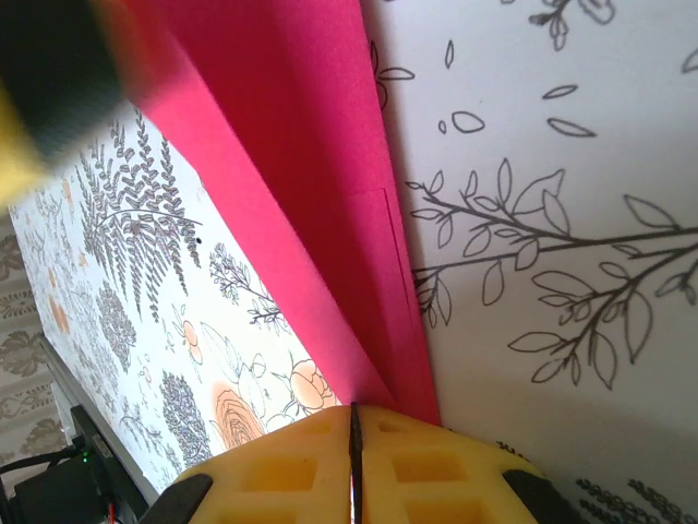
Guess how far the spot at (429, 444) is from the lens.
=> about 7.1 cm
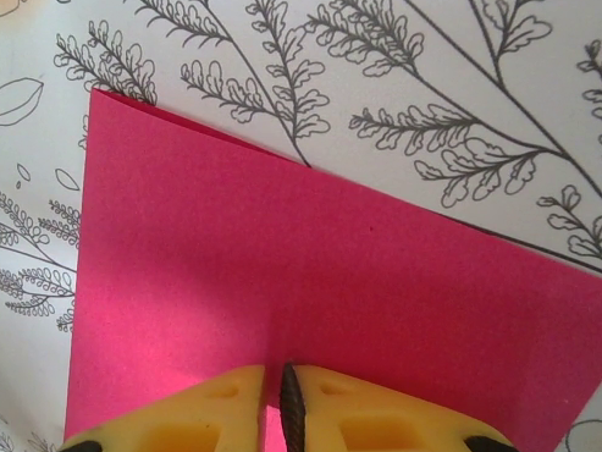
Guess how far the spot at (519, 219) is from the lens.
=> about 6.9 cm
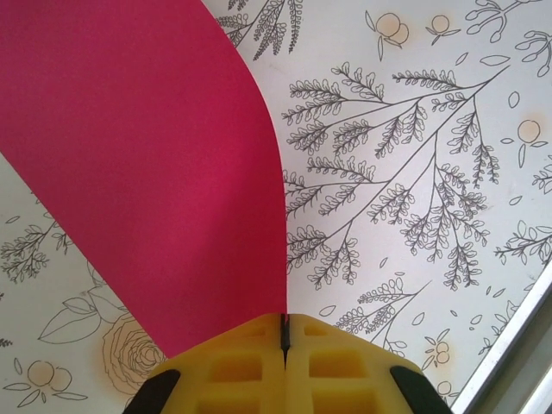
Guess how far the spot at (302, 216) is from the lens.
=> about 13.2 cm
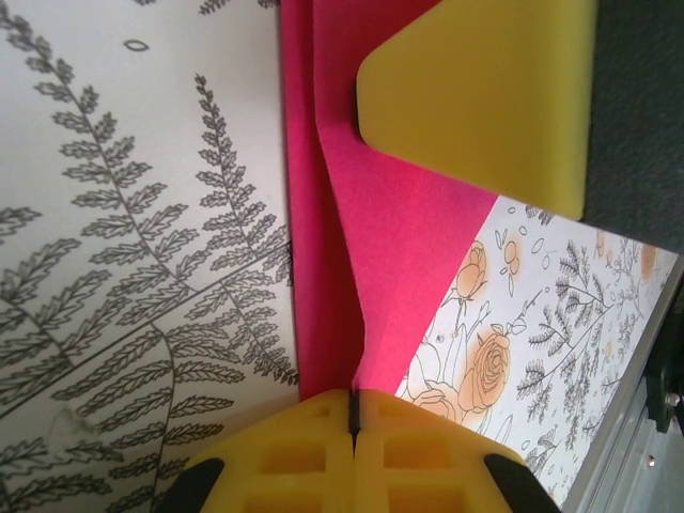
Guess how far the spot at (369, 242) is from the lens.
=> about 9.3 cm
